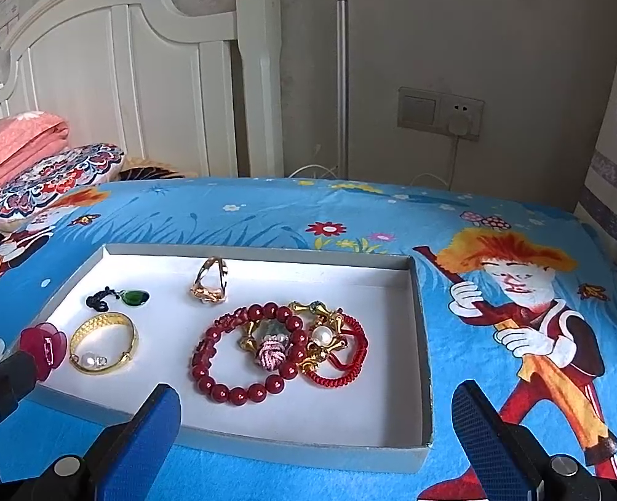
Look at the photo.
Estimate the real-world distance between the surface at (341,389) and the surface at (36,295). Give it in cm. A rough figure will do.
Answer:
33
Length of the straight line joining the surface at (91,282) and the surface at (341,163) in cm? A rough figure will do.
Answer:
57
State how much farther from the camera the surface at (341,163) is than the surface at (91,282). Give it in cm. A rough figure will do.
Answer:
46
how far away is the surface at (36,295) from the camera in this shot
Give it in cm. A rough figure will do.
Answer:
33
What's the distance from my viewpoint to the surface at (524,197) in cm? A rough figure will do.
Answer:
72
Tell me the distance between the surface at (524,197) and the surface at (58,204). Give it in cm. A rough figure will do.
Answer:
89
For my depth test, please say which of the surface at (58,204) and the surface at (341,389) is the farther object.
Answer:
surface at (58,204)
